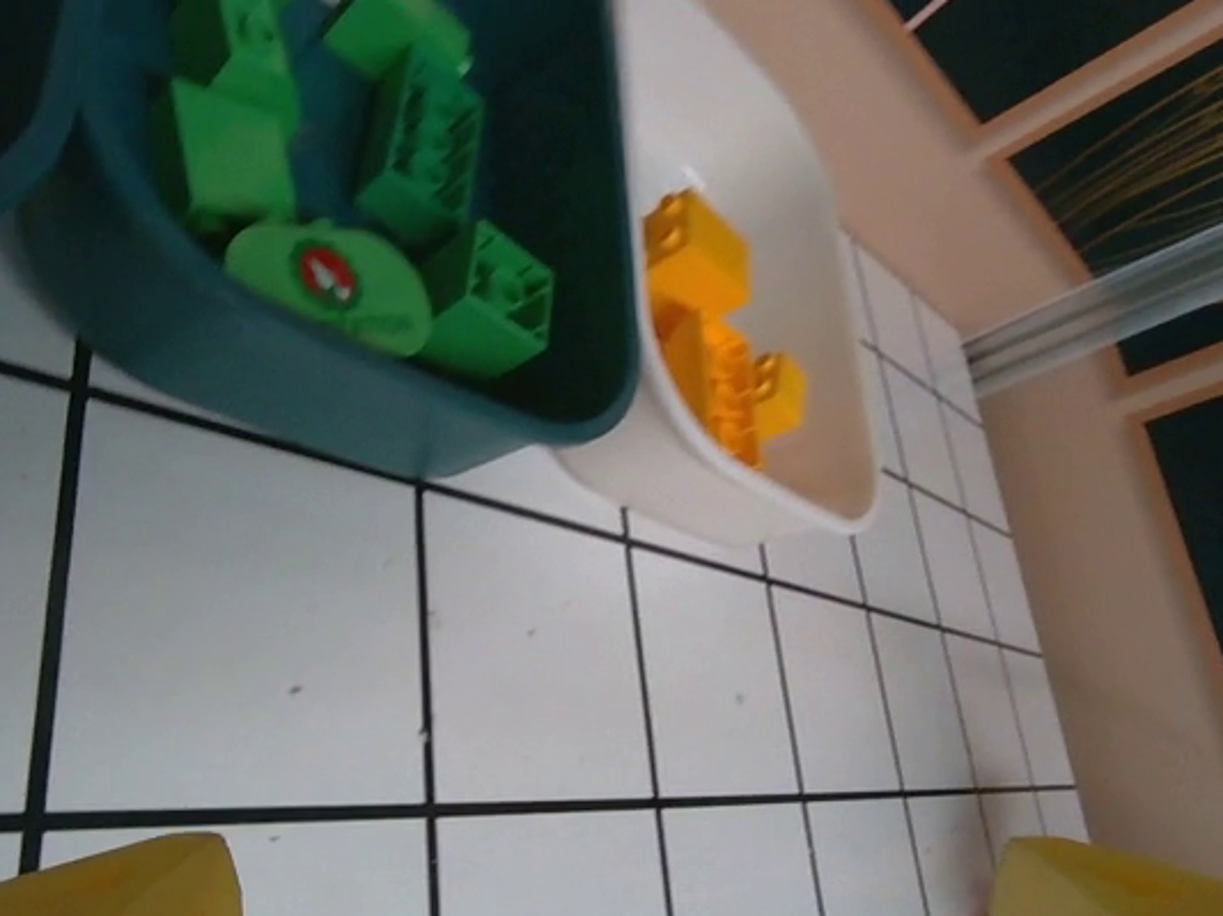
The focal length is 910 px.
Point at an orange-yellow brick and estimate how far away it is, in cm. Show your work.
Location: (694, 251)
Opposite edges: (694, 191), (701, 310)
Size in pixels = √((701 - 694)² + (310 - 191)²) = 119 px
Physical size ≈ 4.4 cm
Distance from the camera = focal length × physical size / size in pixels = 910 × 4.4 / 119 = 33.6 cm
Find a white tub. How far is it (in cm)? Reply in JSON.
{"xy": [710, 129], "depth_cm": 45.9}
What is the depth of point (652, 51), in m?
0.412
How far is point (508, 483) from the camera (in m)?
0.318
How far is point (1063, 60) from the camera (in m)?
0.534
